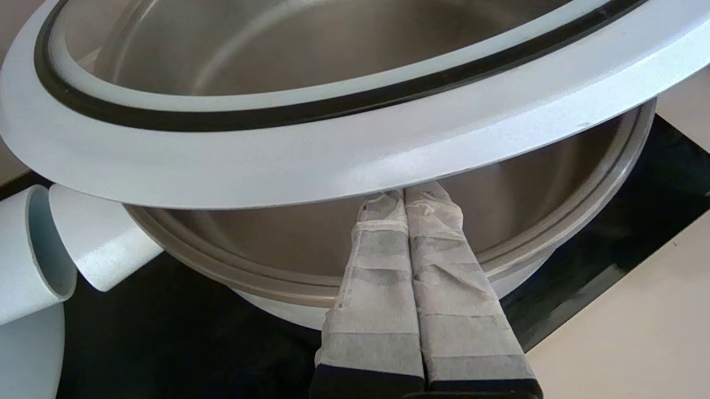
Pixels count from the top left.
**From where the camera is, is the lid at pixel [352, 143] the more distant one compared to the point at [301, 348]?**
nope

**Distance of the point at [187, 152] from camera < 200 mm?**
yep

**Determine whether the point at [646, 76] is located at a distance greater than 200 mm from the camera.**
nope

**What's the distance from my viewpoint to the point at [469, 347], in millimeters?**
78 mm

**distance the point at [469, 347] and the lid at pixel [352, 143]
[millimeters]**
51 mm

